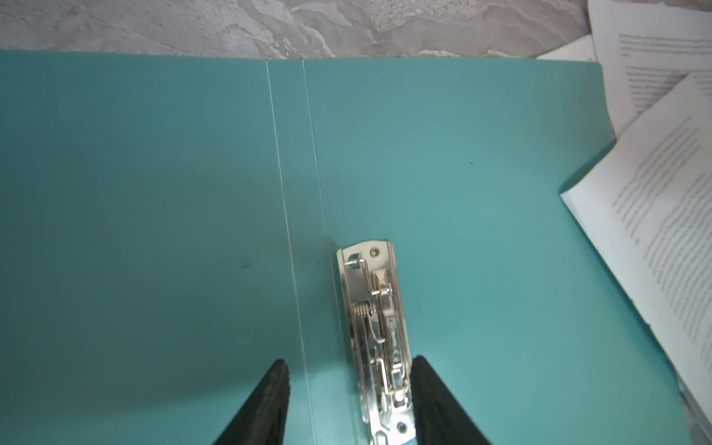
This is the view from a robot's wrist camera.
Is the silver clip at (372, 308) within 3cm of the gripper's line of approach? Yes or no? yes
